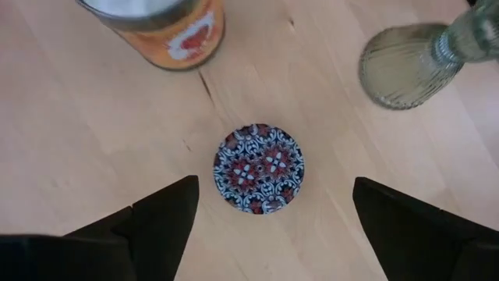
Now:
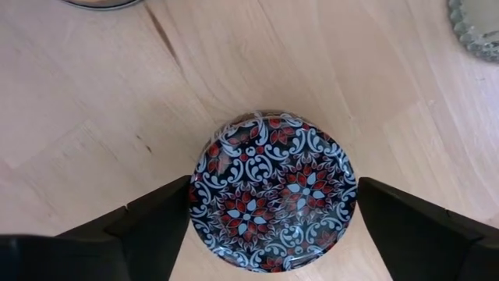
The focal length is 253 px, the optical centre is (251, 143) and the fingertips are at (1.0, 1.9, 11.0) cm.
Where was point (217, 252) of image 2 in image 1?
[225, 195]
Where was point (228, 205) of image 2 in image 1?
[234, 166]
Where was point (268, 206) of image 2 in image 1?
[255, 168]
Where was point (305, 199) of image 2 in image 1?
[275, 166]
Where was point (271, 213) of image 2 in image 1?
[257, 173]
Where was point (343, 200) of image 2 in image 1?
[296, 170]
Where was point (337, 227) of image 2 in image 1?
[293, 186]
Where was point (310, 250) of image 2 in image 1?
[277, 198]
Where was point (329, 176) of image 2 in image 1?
[288, 155]
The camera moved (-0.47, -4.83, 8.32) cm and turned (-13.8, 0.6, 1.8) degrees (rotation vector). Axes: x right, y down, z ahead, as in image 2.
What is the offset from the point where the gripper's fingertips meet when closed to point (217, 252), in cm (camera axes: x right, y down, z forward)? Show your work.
In image 1: (225, 195)
Lens distortion: small
Corrected for the turn = (225, 195) rotated by (13.8, -0.6, -1.8) degrees = (224, 134)
Disparity in y = 134 - 252 = -118 px
Pixels from centre = 134 - 143 = -9 px
Depth = (focal length · move down - pixels from centre · move ahead) / disparity = (253 · (-4.83) - (-9) · 8.32) / (-118) = (-1221.99 - (-74.88)) / (-118) = -1147.11 / (-118) = 9.7 cm
Right of the camera = (x - centre x) · depth / focal length = (217 - 251) · 9.7 / 253 = -1.3 cm
Down from the camera = (y - centre y) · depth / focal length = (252 - 143) · 9.7 / 253 = 4.2 cm
From the fingertips = (right, down, depth) - fingertips = (-1.3, 4.2, 9.7) - (1.0, 1.9, 11.0) = (-2.3, 2.3, -1.3) cm
Between the fingers? maybe
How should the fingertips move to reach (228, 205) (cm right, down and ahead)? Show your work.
In image 1: (234, 166)
Lens distortion: small
Corrected for the turn = (234, 166) rotated by (13.8, -0.6, -1.8) degrees = (231, 105)
Disparity in y = 105 - 205 = -100 px
Pixels from centre = 105 - 143 = -38 px
Depth = (focal length · move down - pixels from centre · move ahead) / disparity = (253 · (-4.83) - (-38) · 8.32) / (-100) = (-1221.99 - (-316.16)) / (-100) = -905.83 / (-100) = 9.1 cm
Right of the camera = (x - centre x) · depth / focal length = (228 - 251) · 9.1 / 253 = -0.8 cm
Down from the camera = (y - centre y) · depth / focal length = (205 - 143) · 9.1 / 253 = 2.2 cm
From the fingertips = (right, down, depth) - fingertips = (-0.8, 2.2, 9.1) - (1.0, 1.9, 11.0) = (-1.8, 0.3, -1.9) cm
Between the fingers? yes
